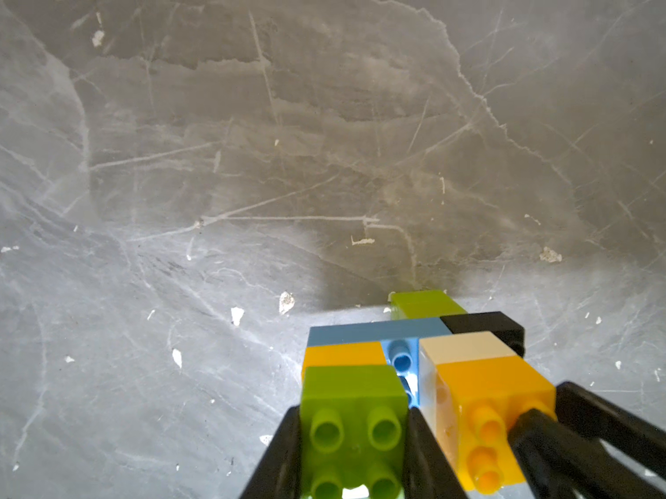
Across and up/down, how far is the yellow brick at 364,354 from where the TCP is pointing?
0.6 cm right / 0.6 cm up
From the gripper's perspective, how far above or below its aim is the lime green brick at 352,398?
1.7 cm up
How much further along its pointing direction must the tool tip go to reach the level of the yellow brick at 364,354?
approx. 2.3 cm
